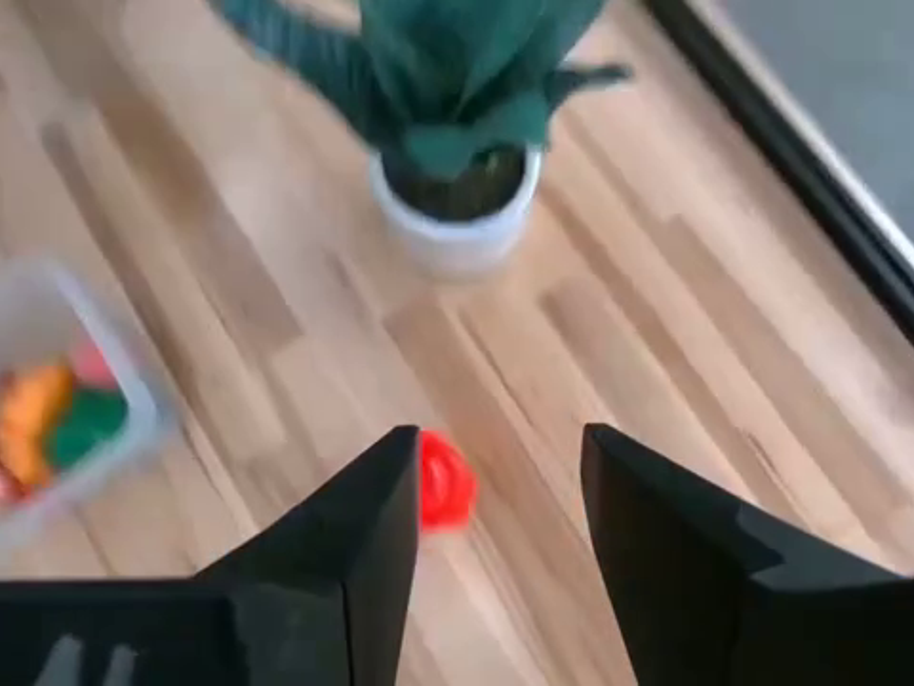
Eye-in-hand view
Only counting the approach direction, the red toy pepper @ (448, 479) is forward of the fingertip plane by 0.197 m.
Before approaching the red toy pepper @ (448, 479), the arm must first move 0.011 m to the left and 0.132 m down.
